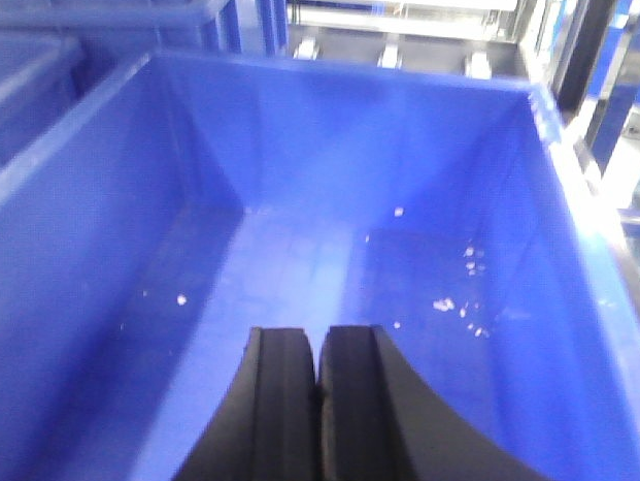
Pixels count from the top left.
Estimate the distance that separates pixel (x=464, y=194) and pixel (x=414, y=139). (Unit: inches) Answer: 3.0 in
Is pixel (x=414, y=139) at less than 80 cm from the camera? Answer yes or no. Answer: yes
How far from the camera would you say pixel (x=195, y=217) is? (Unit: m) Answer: 0.535 m
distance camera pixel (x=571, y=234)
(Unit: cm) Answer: 29.3 cm
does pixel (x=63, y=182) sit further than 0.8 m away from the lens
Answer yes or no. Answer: no
